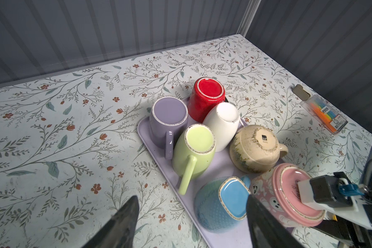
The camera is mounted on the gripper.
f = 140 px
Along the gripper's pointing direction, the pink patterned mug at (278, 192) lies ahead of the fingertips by 8 centimeters.
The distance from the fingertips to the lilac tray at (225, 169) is 26 centimeters.
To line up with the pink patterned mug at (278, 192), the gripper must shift right.
